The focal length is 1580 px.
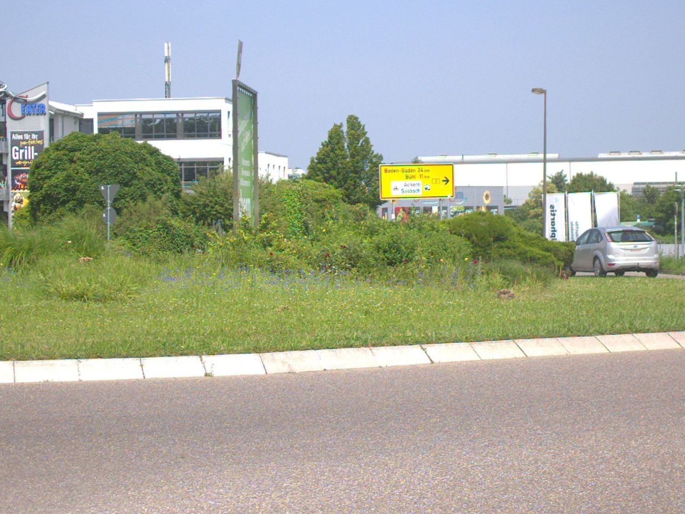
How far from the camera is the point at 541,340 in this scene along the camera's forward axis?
1449 cm

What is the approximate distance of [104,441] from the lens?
964 cm

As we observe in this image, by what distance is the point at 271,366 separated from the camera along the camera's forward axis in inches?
519

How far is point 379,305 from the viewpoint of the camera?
692 inches

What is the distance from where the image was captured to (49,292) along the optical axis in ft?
59.0

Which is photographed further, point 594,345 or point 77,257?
point 77,257

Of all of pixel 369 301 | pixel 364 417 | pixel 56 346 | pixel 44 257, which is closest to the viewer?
pixel 364 417

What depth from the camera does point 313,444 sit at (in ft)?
31.4

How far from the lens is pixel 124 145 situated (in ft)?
200

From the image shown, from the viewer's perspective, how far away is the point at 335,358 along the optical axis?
13416 mm

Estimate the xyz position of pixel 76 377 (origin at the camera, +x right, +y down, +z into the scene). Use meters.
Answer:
(-2.13, 0.96, 12.66)

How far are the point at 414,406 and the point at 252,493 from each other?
3208mm

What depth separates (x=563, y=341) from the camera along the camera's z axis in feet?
48.1

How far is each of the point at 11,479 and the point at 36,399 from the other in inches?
124

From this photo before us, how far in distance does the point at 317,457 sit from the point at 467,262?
43.9 feet

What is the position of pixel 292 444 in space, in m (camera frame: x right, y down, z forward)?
(-0.30, 1.12, 9.51)

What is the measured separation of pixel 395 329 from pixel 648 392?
3.68 meters

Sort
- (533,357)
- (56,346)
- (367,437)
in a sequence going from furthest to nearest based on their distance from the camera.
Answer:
(533,357), (56,346), (367,437)

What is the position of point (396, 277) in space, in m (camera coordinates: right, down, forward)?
(0.72, 0.27, 20.91)

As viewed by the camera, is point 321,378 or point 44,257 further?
point 44,257

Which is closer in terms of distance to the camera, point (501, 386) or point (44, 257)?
point (501, 386)

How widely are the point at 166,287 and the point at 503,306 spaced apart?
12.6ft

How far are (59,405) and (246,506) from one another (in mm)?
3793
